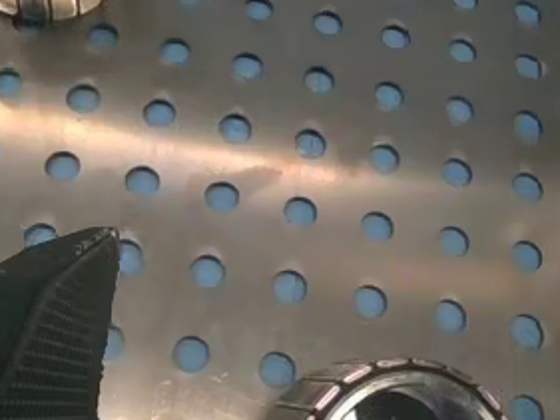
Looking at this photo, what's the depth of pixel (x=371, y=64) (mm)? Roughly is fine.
It's roughly 210 millimeters from the lens.
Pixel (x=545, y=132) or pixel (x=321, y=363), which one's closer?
Pixel (x=321, y=363), I think.
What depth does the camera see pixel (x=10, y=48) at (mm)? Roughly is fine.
I'd say 192 millimeters.
